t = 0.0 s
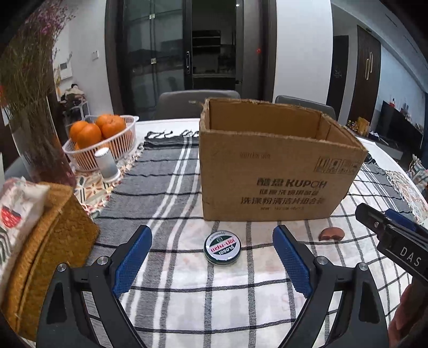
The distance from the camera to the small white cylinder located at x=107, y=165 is 31 centimetres.
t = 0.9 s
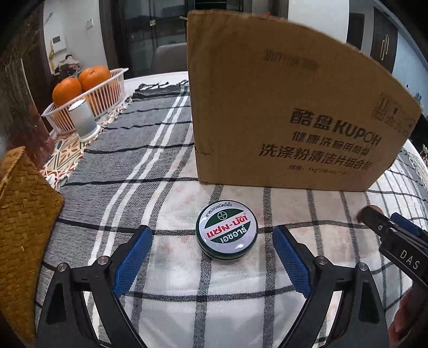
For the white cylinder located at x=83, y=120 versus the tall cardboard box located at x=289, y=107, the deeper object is the white cylinder.
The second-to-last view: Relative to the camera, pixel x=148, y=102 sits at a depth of 146 centimetres.
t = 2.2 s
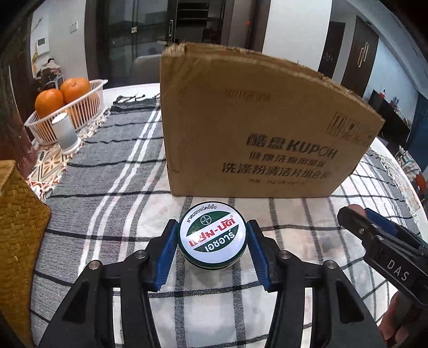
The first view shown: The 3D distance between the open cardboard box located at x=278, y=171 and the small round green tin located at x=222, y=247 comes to 12 centimetres.
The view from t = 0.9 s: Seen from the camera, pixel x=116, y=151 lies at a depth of 21 centimetres.
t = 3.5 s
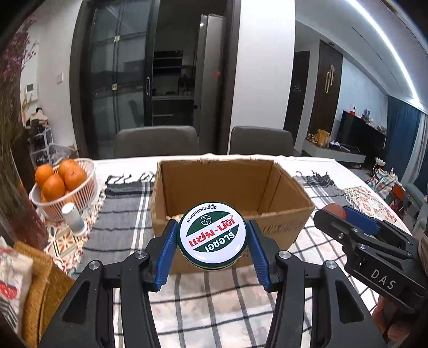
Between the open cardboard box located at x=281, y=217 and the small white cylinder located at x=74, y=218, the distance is 41 centimetres.
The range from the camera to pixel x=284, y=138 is 80 centimetres.
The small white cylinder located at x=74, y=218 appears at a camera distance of 27 centimetres.
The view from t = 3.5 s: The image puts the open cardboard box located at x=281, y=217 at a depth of 20 centimetres.
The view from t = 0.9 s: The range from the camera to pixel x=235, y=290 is 11 centimetres.
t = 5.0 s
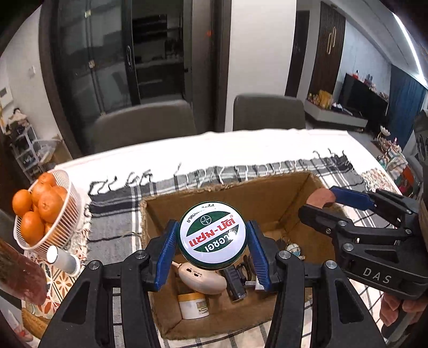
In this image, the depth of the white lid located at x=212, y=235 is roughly 10 centimetres.
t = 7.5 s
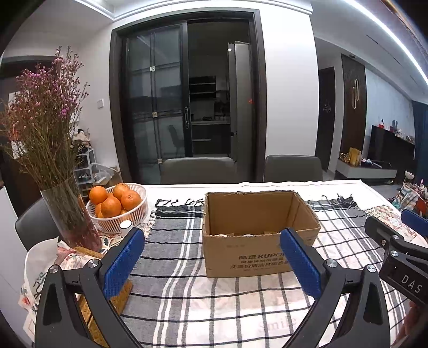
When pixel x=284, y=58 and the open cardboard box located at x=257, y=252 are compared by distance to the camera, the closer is the open cardboard box located at x=257, y=252.
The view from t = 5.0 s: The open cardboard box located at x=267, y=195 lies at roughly 23 centimetres from the camera.
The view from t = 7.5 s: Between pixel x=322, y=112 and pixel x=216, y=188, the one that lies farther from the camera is pixel x=322, y=112.
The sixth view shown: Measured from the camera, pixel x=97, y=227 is 47 centimetres away.
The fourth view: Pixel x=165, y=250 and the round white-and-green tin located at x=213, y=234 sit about 3 centimetres from each other.
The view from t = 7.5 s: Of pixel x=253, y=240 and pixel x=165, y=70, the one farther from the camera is pixel x=165, y=70.
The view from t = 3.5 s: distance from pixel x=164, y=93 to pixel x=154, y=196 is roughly 357 centimetres
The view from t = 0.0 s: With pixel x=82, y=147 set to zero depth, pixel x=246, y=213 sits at -7 centimetres.
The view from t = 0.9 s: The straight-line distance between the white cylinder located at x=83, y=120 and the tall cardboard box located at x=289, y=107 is 31 centimetres.
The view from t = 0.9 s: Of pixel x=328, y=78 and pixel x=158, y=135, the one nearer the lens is pixel x=328, y=78.
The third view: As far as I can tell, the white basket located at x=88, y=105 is 27 centimetres from the camera.
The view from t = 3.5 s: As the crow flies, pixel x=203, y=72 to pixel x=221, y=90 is 26 centimetres.
